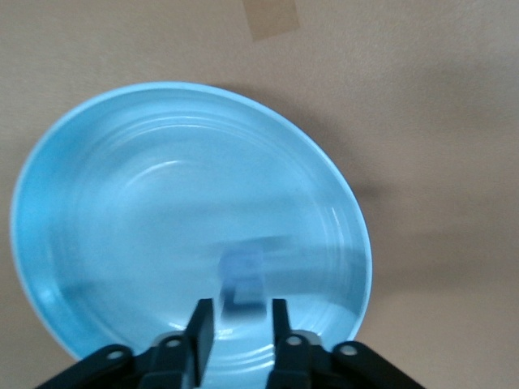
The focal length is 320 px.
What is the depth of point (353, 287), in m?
0.172
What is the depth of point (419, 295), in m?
0.186
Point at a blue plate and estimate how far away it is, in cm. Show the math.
Pixel: (106, 203)
Edges: (14, 191), (371, 277)
Span in the image = √((371 − 14)² + (277 − 191)²) = 367 px
Physical span ≈ 18.9 cm
Distance = focal length × physical span / span in the image = 320 × 18.9 / 367 = 16.5 cm
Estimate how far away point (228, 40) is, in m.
0.155
